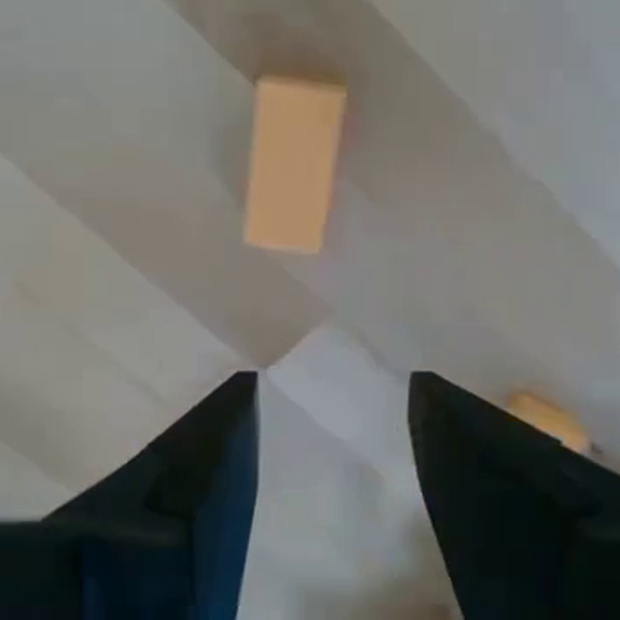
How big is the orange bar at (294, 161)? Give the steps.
True span ≈ 6.2 cm
Edges: (287, 249), (302, 78)
Span in pixels = √((302 - 287)² + (249 - 78)²) = 172 px
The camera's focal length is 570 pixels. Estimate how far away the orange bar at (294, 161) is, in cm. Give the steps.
Distance from the camera = focal length · true span / span in pixels = 570 · 6.2 / 172 = 20.5 cm
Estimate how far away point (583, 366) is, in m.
0.242
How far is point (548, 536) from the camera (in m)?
0.061
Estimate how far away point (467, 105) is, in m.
0.202
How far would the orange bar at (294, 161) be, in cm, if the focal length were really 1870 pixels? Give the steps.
Distance from the camera = focal length · true span / span in pixels = 1870 · 6.2 / 172 = 67.4 cm
